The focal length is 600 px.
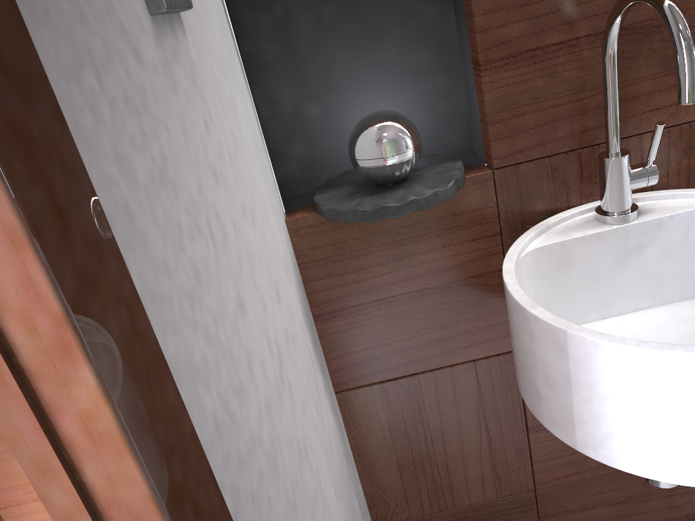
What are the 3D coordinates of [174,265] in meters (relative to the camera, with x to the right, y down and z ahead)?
(-0.09, 0.00, 0.31)

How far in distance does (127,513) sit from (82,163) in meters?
0.13

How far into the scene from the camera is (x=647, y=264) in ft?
2.84

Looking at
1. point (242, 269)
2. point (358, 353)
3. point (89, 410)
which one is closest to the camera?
point (89, 410)

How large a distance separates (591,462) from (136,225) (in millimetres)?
1073

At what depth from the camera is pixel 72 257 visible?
0.20 metres

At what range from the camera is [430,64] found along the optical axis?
0.92 meters

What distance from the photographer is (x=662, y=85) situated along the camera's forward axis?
845mm

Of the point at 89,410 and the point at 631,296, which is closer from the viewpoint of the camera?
the point at 89,410

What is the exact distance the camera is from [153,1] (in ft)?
1.26

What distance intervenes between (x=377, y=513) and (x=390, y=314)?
1.39 ft

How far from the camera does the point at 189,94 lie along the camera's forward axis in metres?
0.45

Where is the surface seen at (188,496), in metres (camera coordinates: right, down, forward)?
(-0.07, 0.10, 0.25)

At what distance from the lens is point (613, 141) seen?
0.81 meters

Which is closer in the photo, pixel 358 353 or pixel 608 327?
pixel 608 327

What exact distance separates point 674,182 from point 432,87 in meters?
0.39

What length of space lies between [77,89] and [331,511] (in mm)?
545

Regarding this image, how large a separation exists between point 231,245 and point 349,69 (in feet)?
1.76

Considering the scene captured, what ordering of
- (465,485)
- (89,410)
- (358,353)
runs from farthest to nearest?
(465,485) → (358,353) → (89,410)

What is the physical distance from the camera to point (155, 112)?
0.35 metres

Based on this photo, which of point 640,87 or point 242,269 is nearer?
point 242,269

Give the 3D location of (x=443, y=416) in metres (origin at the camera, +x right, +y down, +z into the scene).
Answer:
(0.17, 0.27, 1.05)

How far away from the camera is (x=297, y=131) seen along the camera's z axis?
95 cm
